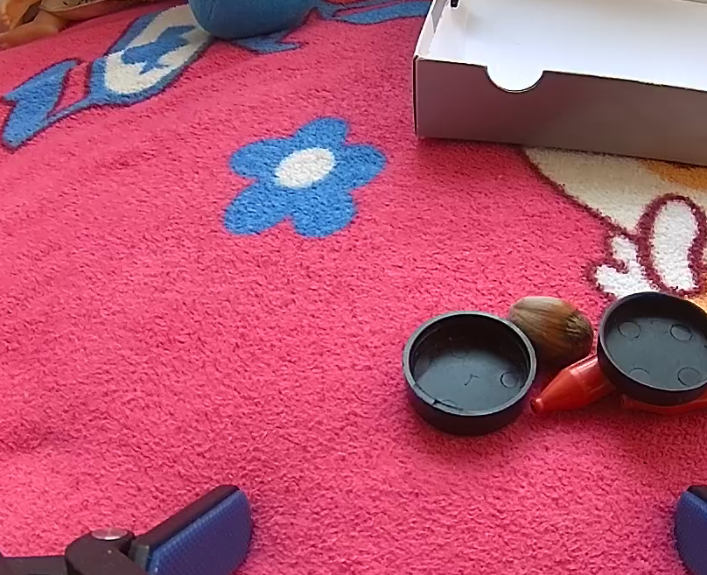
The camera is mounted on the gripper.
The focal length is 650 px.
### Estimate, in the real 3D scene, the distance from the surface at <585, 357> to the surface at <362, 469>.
around 6.5 cm

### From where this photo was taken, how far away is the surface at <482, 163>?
around 24.7 cm

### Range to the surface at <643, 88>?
around 21.6 cm

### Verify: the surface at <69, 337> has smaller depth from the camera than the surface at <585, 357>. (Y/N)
N

